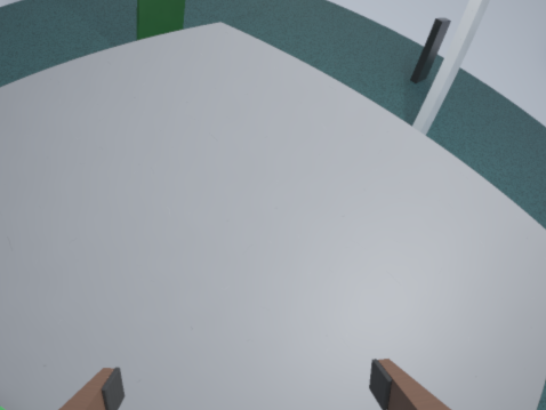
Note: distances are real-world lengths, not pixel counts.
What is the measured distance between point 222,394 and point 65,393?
84 millimetres

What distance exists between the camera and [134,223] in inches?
9.50

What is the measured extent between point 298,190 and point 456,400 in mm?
194

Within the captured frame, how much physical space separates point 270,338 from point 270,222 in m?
0.089

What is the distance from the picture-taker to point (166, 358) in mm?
184

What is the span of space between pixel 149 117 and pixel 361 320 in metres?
0.252

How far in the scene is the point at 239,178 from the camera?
292 millimetres

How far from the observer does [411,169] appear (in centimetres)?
35.5

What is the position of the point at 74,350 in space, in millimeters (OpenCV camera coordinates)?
(-107, 78, 173)

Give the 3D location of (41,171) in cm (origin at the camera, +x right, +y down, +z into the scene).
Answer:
(-18.1, -2.9, 25.5)

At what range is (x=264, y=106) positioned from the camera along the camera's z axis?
0.376 meters

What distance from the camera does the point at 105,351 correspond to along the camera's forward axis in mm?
177

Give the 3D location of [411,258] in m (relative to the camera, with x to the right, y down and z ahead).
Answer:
(0.107, 0.040, 0.272)

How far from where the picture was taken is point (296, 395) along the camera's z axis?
0.184 metres

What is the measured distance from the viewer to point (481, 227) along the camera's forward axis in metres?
0.319

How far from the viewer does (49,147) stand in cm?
27.6
